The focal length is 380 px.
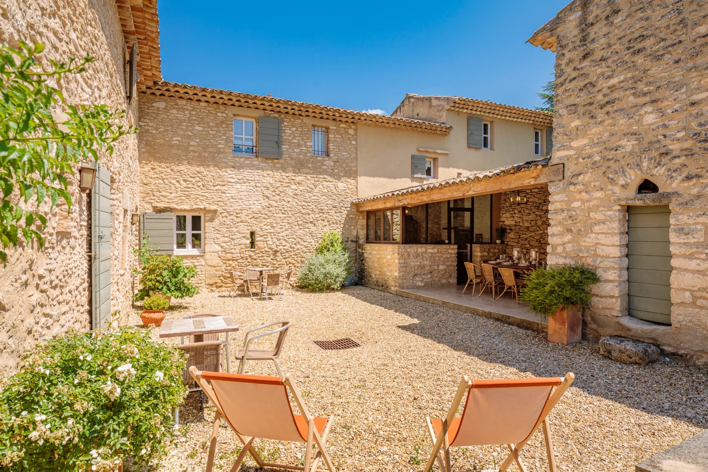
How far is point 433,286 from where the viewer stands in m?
10.1

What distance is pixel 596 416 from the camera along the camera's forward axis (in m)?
3.19

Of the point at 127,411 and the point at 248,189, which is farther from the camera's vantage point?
the point at 248,189

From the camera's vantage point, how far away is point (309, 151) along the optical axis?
1108cm

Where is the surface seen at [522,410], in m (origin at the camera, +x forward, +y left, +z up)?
(2.11, -0.95, -0.98)

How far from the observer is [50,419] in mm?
1685

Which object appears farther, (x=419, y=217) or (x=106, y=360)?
(x=419, y=217)

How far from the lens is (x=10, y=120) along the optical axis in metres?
1.06

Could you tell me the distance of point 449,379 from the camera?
13.2ft

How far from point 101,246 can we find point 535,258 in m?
7.83

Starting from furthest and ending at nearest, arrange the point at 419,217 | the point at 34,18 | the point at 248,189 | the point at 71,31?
the point at 419,217
the point at 248,189
the point at 71,31
the point at 34,18

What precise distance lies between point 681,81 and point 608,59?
94 cm

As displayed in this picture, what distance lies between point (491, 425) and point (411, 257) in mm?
7701

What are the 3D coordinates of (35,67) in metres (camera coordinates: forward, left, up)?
(2.16, 1.83, 0.97)

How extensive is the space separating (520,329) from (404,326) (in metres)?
1.85

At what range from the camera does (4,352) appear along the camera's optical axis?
1.96 meters

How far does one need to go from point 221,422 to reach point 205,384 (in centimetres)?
124

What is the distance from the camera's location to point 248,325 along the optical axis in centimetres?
647

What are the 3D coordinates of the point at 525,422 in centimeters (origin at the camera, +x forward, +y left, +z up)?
(216, -98, -107)

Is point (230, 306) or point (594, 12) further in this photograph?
point (230, 306)

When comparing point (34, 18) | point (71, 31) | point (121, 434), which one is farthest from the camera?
point (71, 31)

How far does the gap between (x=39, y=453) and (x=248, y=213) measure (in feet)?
29.5

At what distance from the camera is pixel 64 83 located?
115 inches
